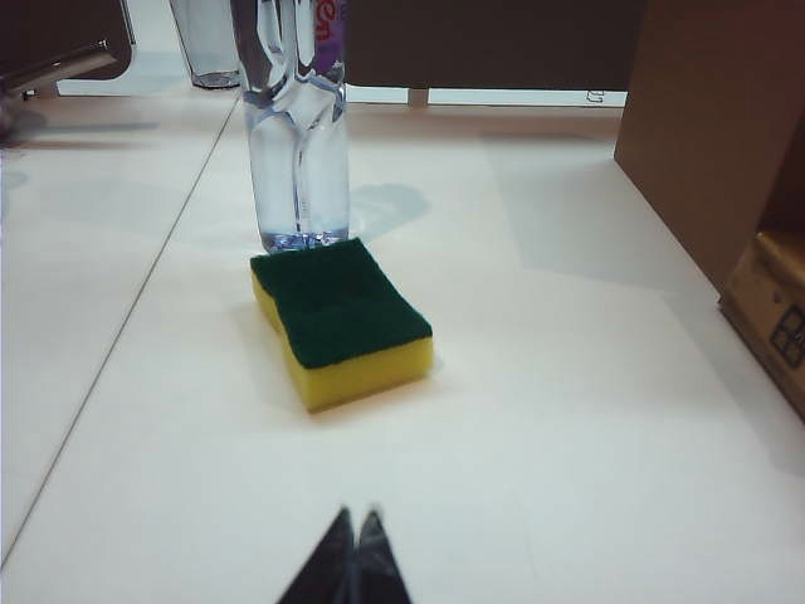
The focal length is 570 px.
- Width of the sponge greater than 0.05 metres? Answer in JSON.
- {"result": true}
- Estimate the distance from the camera to the sponge. (in metres) Answer in JSON.
- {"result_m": 0.283}
- At what distance from the camera does the bottle at 289,38 appear in metres? Answer in JSON.
- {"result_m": 0.307}
